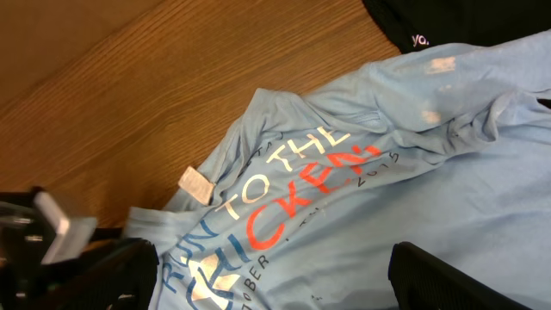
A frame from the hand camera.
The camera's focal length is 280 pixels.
From the camera's view, which side of the white tag seen at 194,183, left or right, is nearer to the gripper?
[A] left
[B] right
Answer: [B] right
If you had to nudge the white tag seen at 194,183 out of the gripper's reach, which direction, left or right, in the camera frame would you nudge it?
[A] left
[B] right
Answer: [A] left
If you stood opposite the camera facing the lens, which side is the light blue T-shirt seen at 381,162 on, left or right?
[A] left
[B] right
Answer: [A] left
